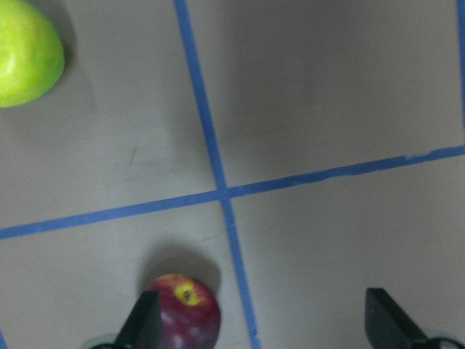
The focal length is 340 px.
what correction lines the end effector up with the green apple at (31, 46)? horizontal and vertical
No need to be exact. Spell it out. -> Fourteen centimetres to the left, thirteen centimetres up.
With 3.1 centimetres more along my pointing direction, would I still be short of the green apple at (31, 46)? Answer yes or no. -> Yes.
